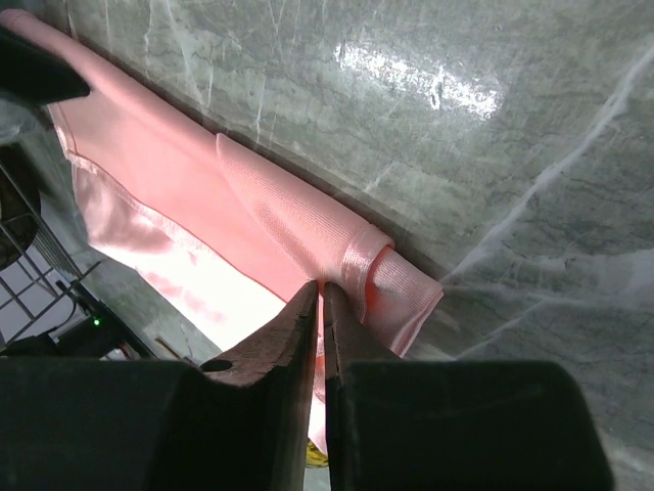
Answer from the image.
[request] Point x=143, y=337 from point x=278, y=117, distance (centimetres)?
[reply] 47.9 centimetres
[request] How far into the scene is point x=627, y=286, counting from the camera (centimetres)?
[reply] 8.2 centimetres
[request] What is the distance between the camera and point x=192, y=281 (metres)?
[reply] 0.231 metres
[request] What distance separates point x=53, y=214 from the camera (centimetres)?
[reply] 45.0 centimetres
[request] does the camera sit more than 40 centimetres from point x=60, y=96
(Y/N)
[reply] N
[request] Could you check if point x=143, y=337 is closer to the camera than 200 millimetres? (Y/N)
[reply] N
